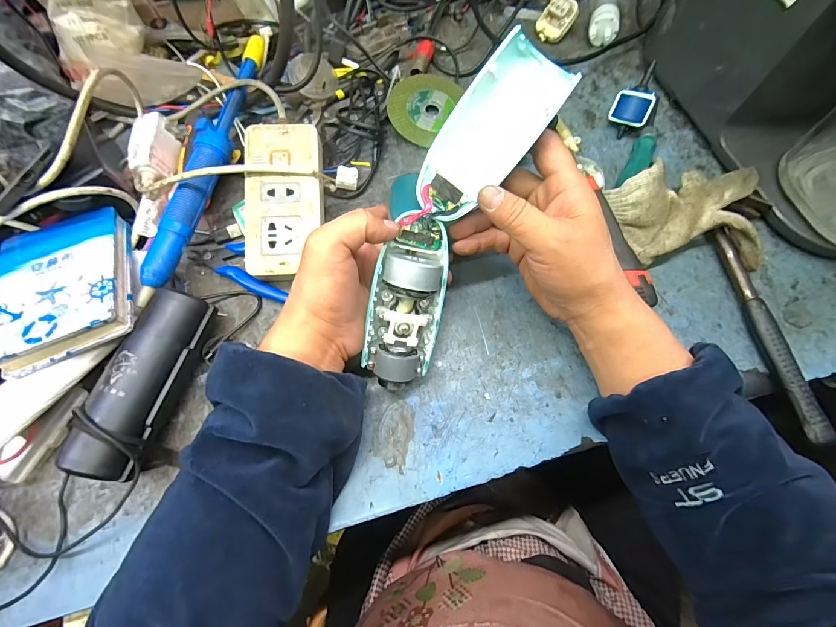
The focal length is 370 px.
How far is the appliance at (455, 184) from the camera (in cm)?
28.9
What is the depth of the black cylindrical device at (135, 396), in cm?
31.1
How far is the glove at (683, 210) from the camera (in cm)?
36.3
